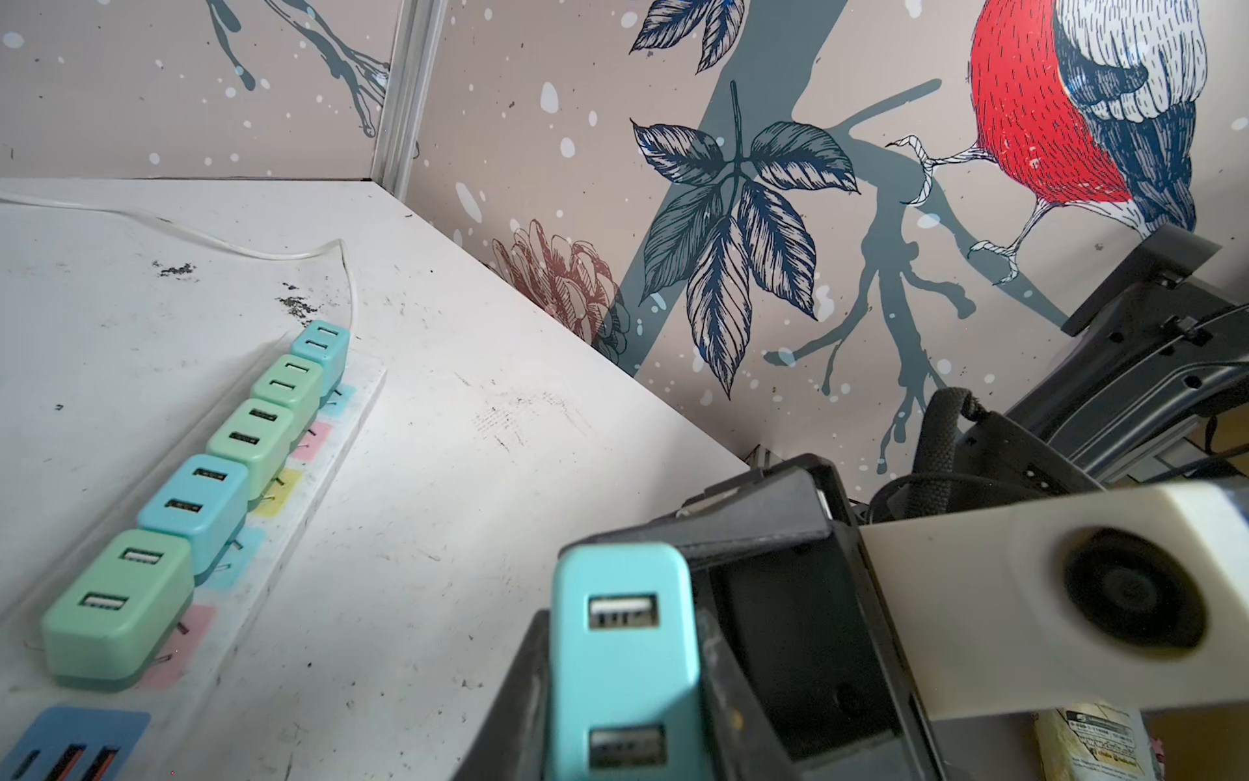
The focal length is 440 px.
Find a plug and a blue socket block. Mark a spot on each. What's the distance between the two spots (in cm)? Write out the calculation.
Plug: pixel (119, 608), depth ~ 16.7 cm
Blue socket block: pixel (626, 711), depth ~ 7.0 cm
Difference across the image ~ 19.5 cm
Depth difference = 16.7 - 7.0 = 9.7 cm
Distance = sqrt(difference across the image**2 + depth difference**2) = sqrt(19.5**2 + 9.7**2) = 21.8 cm
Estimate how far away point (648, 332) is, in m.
0.671
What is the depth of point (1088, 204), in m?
0.446
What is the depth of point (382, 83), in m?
0.645
